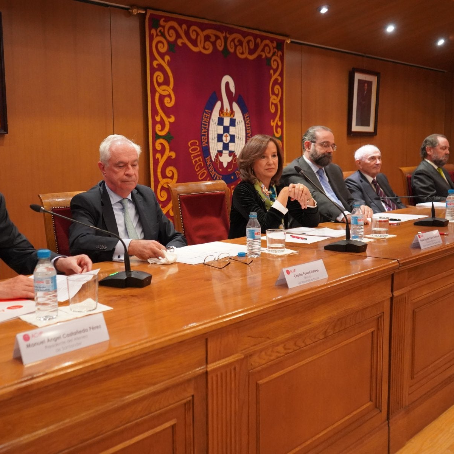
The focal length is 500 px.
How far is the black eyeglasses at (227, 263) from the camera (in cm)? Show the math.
Endpoints: (203, 263), (252, 260)
Real span: about 18.4 cm
Apparent span = sqrt((252 - 203)^2 + (263 - 260)^2) = 49 px
Depth = focal length * real span / apparent span = 500 * 18.4 / 49 = 187.8 cm
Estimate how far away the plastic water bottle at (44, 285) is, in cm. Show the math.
Endpoints: (43, 249), (47, 320)
Real span: about 17.3 cm
Apparent span = sqrt((47 - 43)^2 + (320 - 249)^2) = 71 px
Depth = focal length * real span / apparent span = 500 * 17.3 / 71 = 121.8 cm
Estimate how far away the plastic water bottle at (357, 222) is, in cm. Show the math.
Endpoints: (357, 204), (357, 240)
Real span: about 16.0 cm
Apparent span = 240 - 204 = 36 px
Depth = focal length * real span / apparent span = 500 * 16.0 / 36 = 222.2 cm
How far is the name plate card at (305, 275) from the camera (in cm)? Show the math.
Endpoints: (276, 282), (326, 270)
Real span: about 15.5 cm
Apparent span = sqrt((326 - 276)^2 + (282 - 270)^2) = 51 px
Depth = focal length * real span / apparent span = 500 * 15.5 / 51 = 152.0 cm
